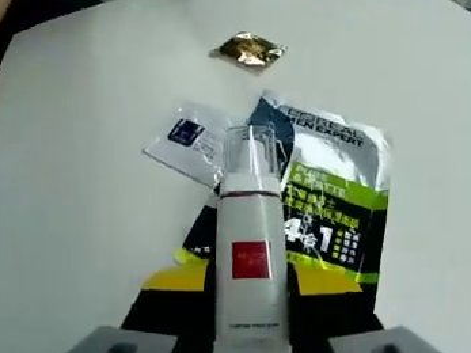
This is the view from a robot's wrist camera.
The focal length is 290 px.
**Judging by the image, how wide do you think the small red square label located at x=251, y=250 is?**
My estimate is 0.5 inches.

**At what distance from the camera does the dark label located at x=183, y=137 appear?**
I'd estimate 8.2 inches.

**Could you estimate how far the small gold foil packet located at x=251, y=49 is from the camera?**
I'd estimate 11.8 inches.

